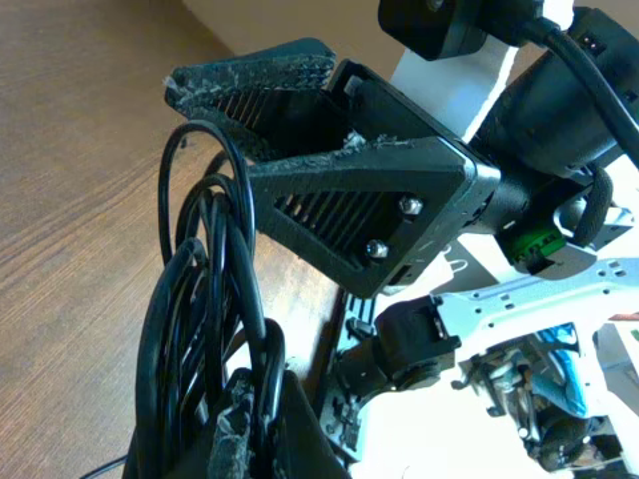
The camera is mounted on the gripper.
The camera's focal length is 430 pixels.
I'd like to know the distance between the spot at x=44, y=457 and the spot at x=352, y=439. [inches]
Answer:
They're about 12 inches apart.
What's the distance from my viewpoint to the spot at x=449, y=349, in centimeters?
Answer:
That's 45 centimeters.
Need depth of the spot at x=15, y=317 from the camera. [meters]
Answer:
The spot at x=15, y=317 sits about 0.33 meters away.
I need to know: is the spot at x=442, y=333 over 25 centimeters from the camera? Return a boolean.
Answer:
True
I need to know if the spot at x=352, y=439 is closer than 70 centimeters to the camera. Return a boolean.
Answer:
True
